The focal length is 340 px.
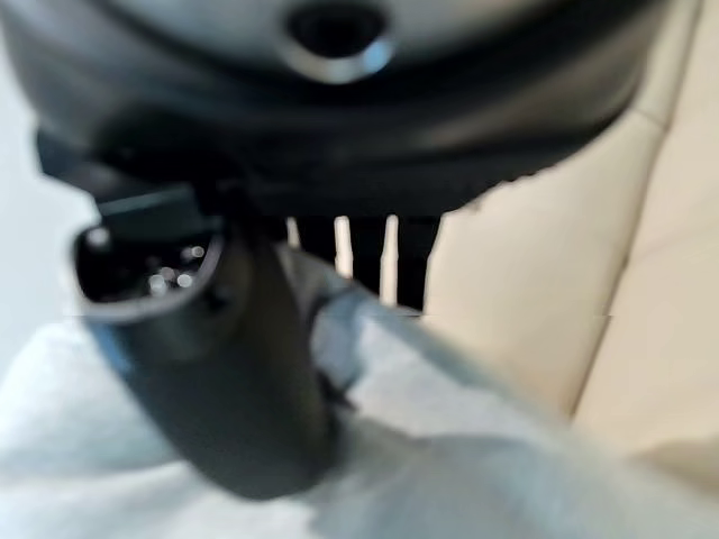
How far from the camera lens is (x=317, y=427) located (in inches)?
3.85

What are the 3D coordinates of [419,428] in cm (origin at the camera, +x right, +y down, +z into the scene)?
(2.2, 5.3, 12.2)

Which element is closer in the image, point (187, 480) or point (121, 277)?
point (121, 277)

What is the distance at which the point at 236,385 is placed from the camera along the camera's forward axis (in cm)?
7.1

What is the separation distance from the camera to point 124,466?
114mm

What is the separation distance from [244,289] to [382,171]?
0.035 meters

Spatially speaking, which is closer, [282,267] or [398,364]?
[282,267]

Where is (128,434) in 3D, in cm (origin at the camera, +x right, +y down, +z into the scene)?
(-7.6, 5.1, 11.3)

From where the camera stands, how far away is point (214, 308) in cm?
6.0

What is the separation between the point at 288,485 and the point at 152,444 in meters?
0.049

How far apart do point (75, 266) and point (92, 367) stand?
7.3 cm

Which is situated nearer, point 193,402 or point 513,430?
point 193,402

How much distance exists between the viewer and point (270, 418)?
0.266ft

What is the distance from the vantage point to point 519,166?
67mm

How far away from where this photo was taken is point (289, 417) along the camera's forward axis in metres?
0.085

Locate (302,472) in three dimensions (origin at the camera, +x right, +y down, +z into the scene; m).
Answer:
(-0.016, 0.055, 0.099)

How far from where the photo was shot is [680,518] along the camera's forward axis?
0.121 m

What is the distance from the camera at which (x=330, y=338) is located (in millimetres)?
122

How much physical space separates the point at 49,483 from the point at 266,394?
9.1 centimetres

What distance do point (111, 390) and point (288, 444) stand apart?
71mm
